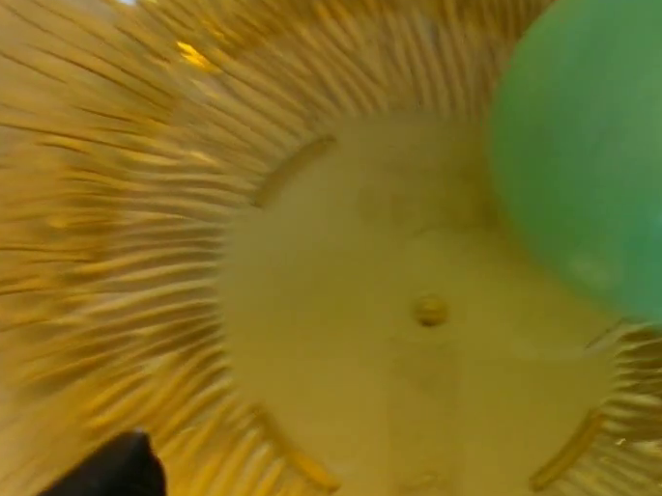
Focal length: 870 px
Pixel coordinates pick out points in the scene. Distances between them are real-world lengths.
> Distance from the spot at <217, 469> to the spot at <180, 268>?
Approx. 5.0 centimeters
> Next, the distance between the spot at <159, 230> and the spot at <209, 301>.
Approx. 2.1 centimeters
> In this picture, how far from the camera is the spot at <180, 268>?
Approx. 21.7 centimeters
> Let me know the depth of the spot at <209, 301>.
Approx. 21.7 centimeters
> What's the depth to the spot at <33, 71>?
Approx. 20.4 centimeters
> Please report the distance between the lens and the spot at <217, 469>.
Approx. 21.2 centimeters
